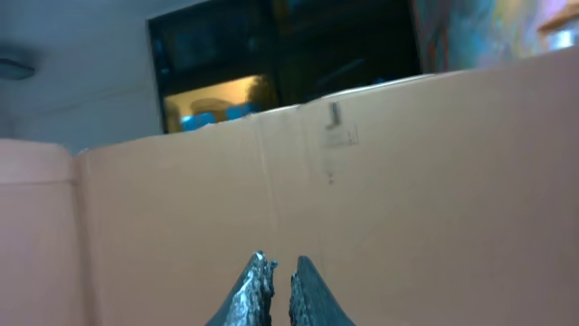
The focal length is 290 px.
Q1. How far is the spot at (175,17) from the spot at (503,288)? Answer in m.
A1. roughly 3.45 metres

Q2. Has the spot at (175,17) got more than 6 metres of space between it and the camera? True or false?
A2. false

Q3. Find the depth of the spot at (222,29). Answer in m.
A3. roughly 2.99 metres

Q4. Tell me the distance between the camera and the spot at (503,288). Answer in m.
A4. roughly 0.72 metres

